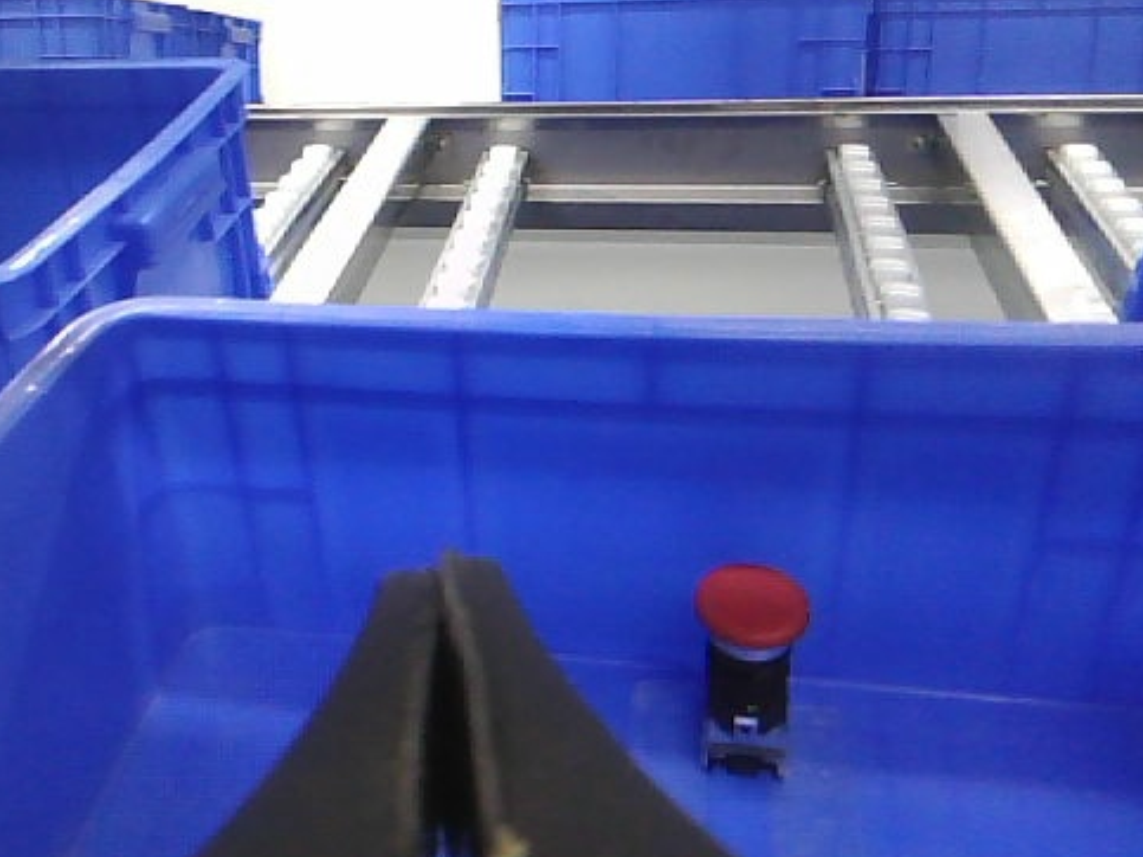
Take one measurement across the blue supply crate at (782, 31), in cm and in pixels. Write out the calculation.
Physical size: about 43.6 cm
Opposite edges: (503, 40), (865, 30)
Size in the image = sqrt((865 - 503)^2 + (40 - 30)^2) = 362 px
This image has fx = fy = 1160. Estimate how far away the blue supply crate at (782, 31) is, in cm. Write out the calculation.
Distance = focal length * physical size / size in the image = 1160 * 43.6 / 362 = 139.7 cm
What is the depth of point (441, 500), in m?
0.45
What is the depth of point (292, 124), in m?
1.12
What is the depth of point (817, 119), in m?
1.04
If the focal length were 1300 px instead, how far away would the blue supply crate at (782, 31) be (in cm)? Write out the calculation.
Distance = focal length * physical size / size in the image = 1300 * 43.6 / 362 = 156.6 cm
